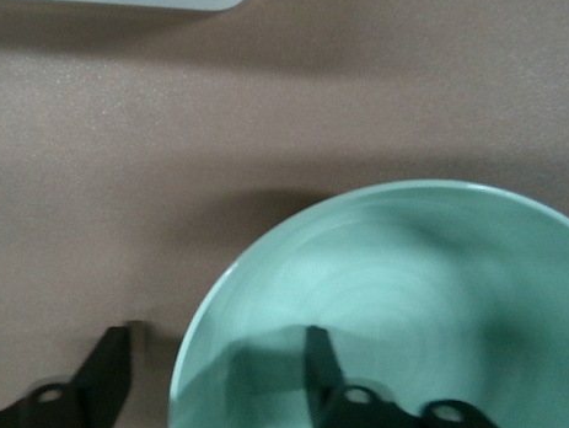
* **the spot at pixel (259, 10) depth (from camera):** 6 inches
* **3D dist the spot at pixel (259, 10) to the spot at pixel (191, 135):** 2 inches
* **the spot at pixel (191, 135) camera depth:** 6 inches
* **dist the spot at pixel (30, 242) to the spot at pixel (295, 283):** 3 inches
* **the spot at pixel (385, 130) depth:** 6 inches
